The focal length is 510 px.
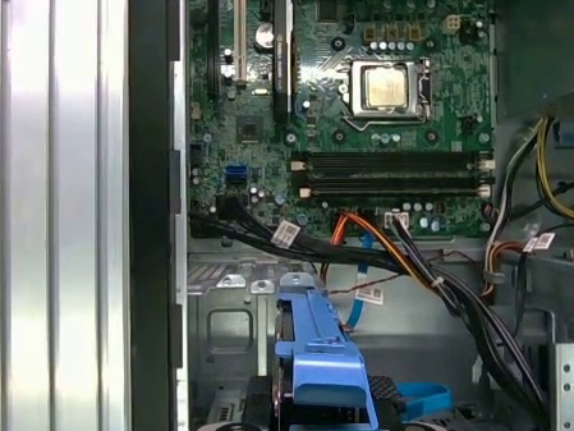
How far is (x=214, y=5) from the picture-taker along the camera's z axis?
15.85 inches

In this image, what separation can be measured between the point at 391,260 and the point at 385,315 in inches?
3.22

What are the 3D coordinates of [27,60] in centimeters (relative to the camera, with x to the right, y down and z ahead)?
(-21.6, -12.9, 41.6)

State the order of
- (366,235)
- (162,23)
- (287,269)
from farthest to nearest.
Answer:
1. (366,235)
2. (287,269)
3. (162,23)

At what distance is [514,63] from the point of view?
1.295ft

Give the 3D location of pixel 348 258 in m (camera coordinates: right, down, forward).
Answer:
(0.043, 0.030, 0.353)

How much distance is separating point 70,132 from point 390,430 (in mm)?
378

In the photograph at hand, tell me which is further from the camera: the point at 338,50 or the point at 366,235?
the point at 338,50

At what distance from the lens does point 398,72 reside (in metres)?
0.408

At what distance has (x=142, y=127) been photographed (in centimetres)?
24.5

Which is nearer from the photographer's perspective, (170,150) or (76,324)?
(170,150)

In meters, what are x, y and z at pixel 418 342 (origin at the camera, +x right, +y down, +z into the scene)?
(0.111, 0.106, 0.428)

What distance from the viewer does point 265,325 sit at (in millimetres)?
419

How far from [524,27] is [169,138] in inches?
11.46

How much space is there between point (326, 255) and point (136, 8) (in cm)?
19.3

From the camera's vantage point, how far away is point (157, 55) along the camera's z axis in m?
0.245

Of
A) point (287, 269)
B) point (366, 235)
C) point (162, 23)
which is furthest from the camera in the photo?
point (366, 235)

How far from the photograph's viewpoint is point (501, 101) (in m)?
0.416

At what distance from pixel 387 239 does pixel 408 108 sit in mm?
117

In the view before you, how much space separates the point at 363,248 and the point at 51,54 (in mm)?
302

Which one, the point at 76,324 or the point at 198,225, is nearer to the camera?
the point at 198,225

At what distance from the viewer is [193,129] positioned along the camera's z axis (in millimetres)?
402

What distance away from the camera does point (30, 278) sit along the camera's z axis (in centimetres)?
41.5
